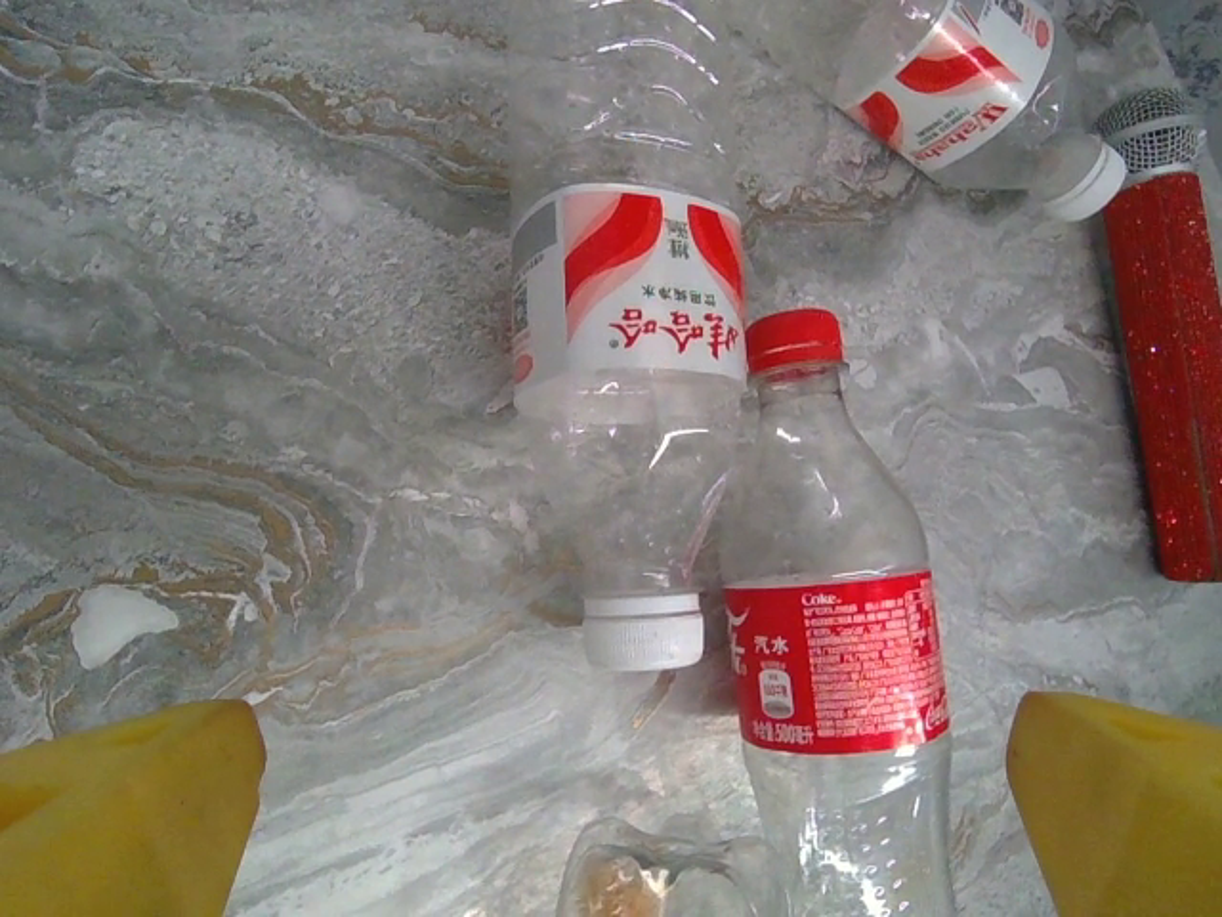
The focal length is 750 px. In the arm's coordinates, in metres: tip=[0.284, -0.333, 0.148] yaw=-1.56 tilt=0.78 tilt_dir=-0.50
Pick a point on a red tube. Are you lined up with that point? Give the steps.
Red tube: pixel (1171, 383)
Spot straight below the gripper: (429, 677)
Gap right in the picture ~ 0.321 m
Gap up in the picture ~ 0.121 m
Picture right, in the arm's axes = (cos(yaw), sin(yaw)) = (cos(-1.56), sin(-1.56)) = (0.011, -1.000)
Picture up, in the arm's axes = (-sin(yaw), cos(yaw)) = (1.000, 0.011)
Move = gap right * picture right + gap up * picture up = 0.321 * (0.011, -1.000) + 0.121 * (1.000, 0.011) = (0.125, -0.320) m
Target = tip + move = (0.284, -0.333) + (0.125, -0.320) = (0.409, -0.653) m
Distance to move = sqrt(0.125**2 + (-0.320)**2) = 0.344 m
Lined up (within 0.02 m)? 0.344 >= 0.02, so no
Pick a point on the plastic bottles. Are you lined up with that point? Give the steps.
Plastic bottles: pixel (835, 629)
Spot straight below the gripper: (429, 677)
Gap right in the picture ~ 0.096 m
Gap up in the picture ~ 0.013 m
Picture right, in the arm's axes = (cos(yaw), sin(yaw)) = (cos(-1.56), sin(-1.56)) = (0.011, -1.000)
Picture up, in the arm's axes = (-sin(yaw), cos(yaw)) = (1.000, 0.011)
Move = gap right * picture right + gap up * picture up = 0.096 * (0.011, -1.000) + 0.013 * (1.000, 0.011) = (0.014, -0.096) m
Target = tip + move = (0.284, -0.333) + (0.014, -0.096) = (0.298, -0.429) m
Distance to move = sqrt(0.014**2 + (-0.096)**2) = 0.097 m
Lined up (within 0.02 m)? 0.097 >= 0.02, so no
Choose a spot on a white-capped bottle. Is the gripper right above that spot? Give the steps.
White-capped bottle: pixel (629, 344)
Spot straight below the gripper: (429, 677)
Gap right in the picture ~ 0.031 m
Gap up in the picture ~ 0.081 m
Picture right, in the arm's axes = (cos(yaw), sin(yaw)) = (cos(-1.56), sin(-1.56)) = (0.011, -1.000)
Picture up, in the arm's axes = (-sin(yaw), cos(yaw)) = (1.000, 0.011)
Move = gap right * picture right + gap up * picture up = 0.031 * (0.011, -1.000) + 0.081 * (1.000, 0.011) = (0.081, -0.030) m
Target = tip + move = (0.284, -0.333) + (0.081, -0.030) = (0.365, -0.363) m
Distance to move = sqrt(0.081**2 + (-0.030)**2) = 0.086 m
Lined up (within 0.02 m)? 0.086 >= 0.02, so no
